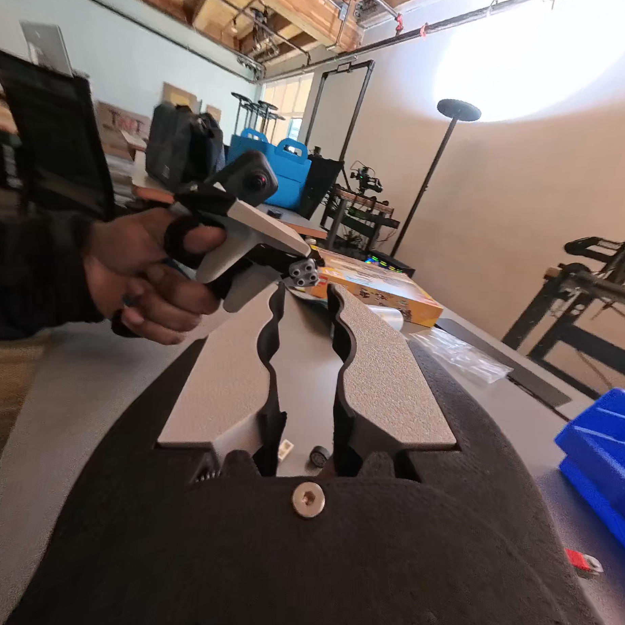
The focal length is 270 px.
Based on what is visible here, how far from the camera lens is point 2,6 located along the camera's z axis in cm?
411.3

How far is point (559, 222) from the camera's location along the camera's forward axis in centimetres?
216.0

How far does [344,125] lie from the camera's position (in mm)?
4145

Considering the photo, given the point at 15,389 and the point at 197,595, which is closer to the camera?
the point at 197,595

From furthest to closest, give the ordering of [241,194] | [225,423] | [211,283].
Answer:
[241,194] > [211,283] > [225,423]

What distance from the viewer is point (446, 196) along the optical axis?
292.0 centimetres

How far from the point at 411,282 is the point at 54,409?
2.047 ft

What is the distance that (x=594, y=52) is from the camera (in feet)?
6.572

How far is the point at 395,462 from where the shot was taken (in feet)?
0.215

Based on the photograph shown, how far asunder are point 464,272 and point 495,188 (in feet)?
2.597

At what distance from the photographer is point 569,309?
5.819 ft

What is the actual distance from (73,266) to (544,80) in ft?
11.291

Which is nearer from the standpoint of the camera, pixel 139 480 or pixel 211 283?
pixel 139 480

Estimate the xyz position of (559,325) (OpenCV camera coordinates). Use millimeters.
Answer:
(1608, 82, 1808)

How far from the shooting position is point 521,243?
236.1 cm

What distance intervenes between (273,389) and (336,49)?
588.0cm

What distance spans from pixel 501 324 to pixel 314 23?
15.465 feet

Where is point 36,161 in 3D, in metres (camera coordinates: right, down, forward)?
(-1.218, -0.668, 1.186)

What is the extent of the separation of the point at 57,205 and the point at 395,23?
4589 millimetres

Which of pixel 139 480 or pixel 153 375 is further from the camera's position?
pixel 153 375

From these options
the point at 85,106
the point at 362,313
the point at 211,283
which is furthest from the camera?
the point at 85,106

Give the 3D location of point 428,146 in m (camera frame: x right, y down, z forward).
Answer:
(1.300, -1.870, 3.093)

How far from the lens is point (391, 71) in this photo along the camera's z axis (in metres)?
3.538
